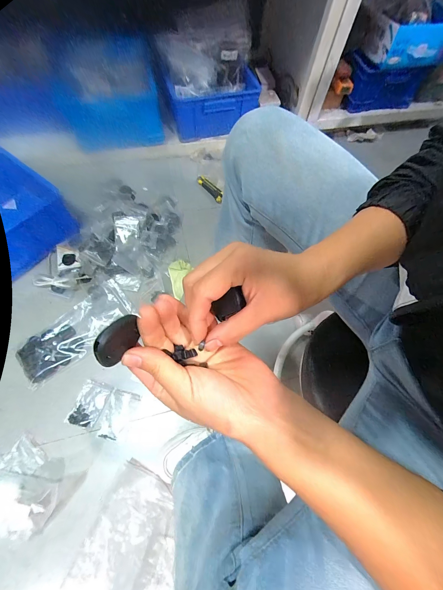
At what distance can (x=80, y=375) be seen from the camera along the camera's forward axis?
0.594 meters

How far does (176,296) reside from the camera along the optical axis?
2.327 feet

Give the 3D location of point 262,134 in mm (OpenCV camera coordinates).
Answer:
(50, -194, 296)

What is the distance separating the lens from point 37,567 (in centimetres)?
45.3

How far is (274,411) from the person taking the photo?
16.8 cm

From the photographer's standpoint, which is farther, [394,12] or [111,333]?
[394,12]

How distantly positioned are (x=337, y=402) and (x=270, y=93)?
3.832ft

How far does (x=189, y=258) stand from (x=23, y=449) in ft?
1.964

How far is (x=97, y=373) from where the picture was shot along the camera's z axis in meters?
0.597

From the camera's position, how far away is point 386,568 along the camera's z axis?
14.7cm

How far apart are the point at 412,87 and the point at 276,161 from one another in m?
1.170

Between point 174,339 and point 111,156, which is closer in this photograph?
point 174,339

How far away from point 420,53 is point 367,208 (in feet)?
3.718

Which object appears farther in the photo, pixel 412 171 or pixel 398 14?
pixel 398 14

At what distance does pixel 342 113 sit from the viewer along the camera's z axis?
978 millimetres

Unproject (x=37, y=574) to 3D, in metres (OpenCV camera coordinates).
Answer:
(-0.337, 0.513, 0.450)

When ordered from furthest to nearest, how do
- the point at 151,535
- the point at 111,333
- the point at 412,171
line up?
the point at 151,535 → the point at 412,171 → the point at 111,333

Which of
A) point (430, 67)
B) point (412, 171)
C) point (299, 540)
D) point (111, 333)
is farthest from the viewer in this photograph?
point (430, 67)

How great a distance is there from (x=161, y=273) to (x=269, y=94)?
0.882 m

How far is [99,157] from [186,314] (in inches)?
33.53

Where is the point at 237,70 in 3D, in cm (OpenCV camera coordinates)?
(5.8, -80.3, 87.8)

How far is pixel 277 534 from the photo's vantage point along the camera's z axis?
20.2 centimetres

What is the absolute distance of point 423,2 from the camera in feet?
3.251
